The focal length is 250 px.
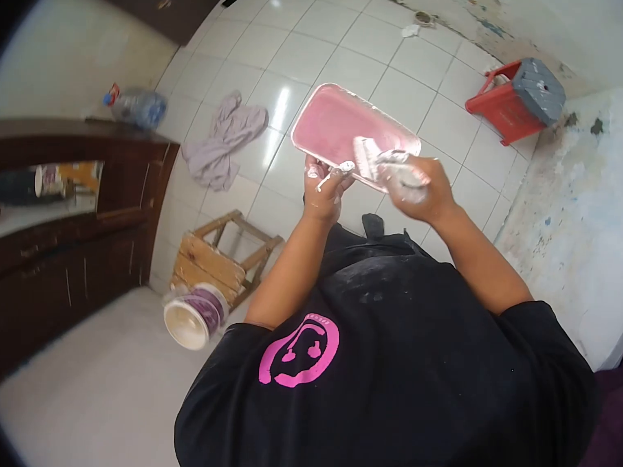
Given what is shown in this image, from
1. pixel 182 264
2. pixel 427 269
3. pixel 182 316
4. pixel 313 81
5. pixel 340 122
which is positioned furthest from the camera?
pixel 313 81

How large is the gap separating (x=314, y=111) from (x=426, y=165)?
0.209 meters

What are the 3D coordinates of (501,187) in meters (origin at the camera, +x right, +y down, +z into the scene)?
(1.080, -0.280, 1.122)

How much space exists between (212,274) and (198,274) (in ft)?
0.235

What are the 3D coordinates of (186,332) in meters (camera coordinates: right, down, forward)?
(-0.457, 0.345, 0.771)

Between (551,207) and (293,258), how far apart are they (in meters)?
1.269

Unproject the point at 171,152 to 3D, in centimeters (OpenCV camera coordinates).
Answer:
(-86.2, -49.3, 130.2)

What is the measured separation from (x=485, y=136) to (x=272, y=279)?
1.375m

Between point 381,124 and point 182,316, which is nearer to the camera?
point 381,124

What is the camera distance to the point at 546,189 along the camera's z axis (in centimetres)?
84.7

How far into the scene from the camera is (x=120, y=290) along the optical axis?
1.252 meters

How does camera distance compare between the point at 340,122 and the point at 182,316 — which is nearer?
the point at 340,122

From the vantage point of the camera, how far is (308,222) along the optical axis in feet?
1.241

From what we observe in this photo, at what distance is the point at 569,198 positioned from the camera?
2.229 feet

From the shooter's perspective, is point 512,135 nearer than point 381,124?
No

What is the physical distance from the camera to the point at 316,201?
14.29 inches

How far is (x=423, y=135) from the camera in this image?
115.2 cm

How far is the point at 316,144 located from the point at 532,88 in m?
1.016

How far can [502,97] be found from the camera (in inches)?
31.43

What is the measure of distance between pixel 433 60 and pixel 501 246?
1.118m

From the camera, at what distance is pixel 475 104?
3.186 feet

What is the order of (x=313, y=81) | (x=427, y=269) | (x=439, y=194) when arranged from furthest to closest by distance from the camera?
(x=313, y=81)
(x=427, y=269)
(x=439, y=194)

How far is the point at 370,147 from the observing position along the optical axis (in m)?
0.348
